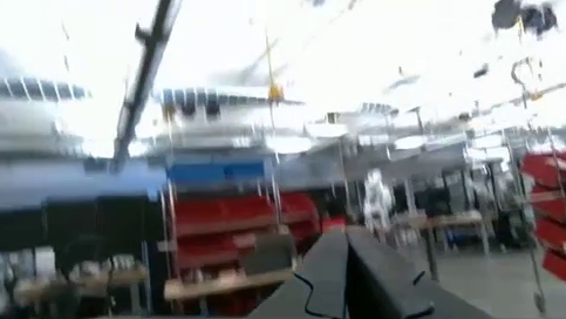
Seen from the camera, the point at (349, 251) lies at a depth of 0.09 m.
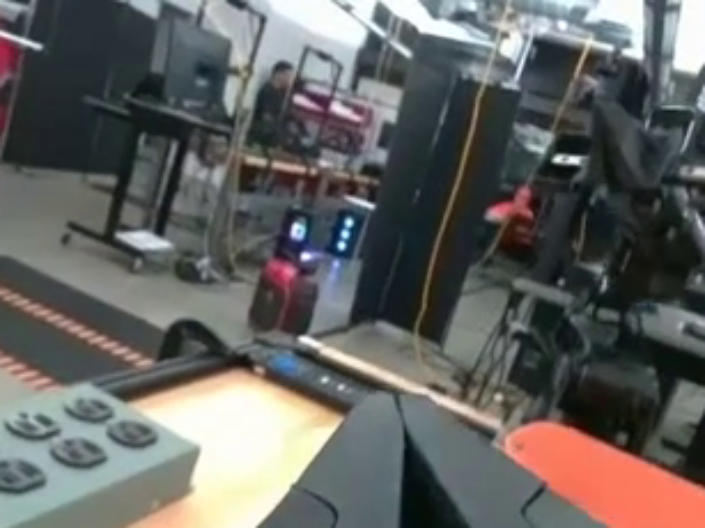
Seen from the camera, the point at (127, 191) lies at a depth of 4.85 m.
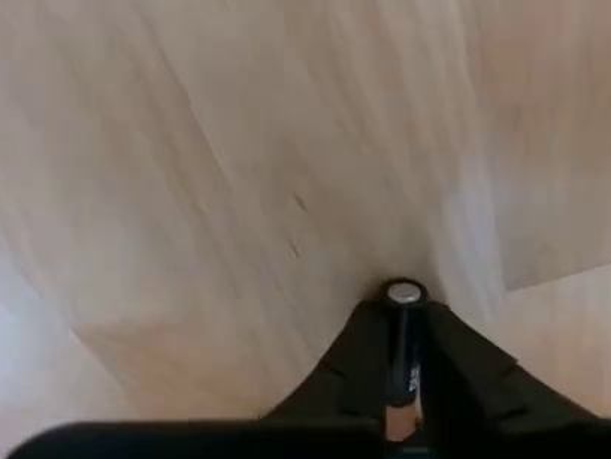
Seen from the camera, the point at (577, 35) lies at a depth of 0.07 m.
